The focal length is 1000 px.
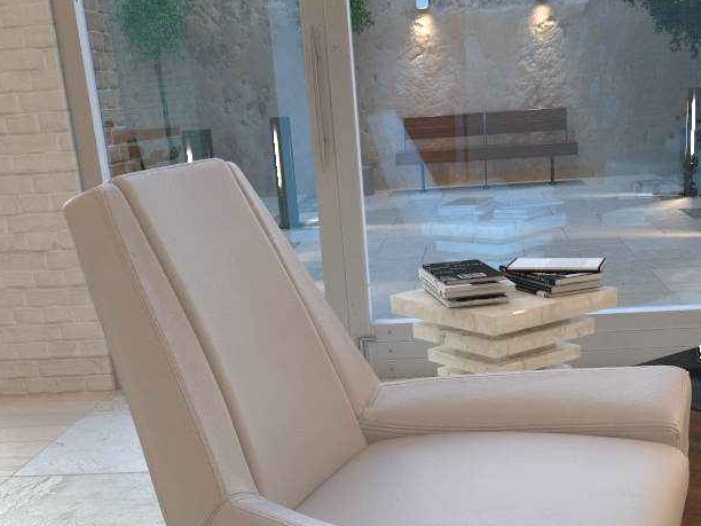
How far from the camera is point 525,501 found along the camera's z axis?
5.34ft

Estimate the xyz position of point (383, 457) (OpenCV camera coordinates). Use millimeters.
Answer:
(63, 379, 1936)

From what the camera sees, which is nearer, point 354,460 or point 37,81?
point 354,460

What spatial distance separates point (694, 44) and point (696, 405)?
187 centimetres

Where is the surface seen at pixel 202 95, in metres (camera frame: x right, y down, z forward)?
(-0.56, -0.62, 4.05)

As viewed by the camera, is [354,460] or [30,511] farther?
[30,511]

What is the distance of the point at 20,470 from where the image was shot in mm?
3300

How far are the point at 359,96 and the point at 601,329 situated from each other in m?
1.29

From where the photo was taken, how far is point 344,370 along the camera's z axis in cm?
203

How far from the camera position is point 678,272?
3.92 m

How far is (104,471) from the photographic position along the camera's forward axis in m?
3.22

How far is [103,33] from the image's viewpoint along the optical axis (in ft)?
13.3

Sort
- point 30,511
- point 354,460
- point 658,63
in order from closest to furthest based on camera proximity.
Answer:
1. point 354,460
2. point 30,511
3. point 658,63

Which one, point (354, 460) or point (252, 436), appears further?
point (354, 460)

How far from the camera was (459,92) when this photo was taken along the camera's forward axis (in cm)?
393

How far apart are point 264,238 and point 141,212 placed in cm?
33

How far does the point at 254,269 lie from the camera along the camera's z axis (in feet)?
6.26

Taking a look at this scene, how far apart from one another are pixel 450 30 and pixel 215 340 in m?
2.47

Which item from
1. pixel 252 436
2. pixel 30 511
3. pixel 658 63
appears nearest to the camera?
pixel 252 436

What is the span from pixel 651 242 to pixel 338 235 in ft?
3.98

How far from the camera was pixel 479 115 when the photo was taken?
3929 millimetres

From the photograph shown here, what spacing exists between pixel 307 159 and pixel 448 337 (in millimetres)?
1270

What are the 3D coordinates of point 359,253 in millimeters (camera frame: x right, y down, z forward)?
(35, -31, 4004)
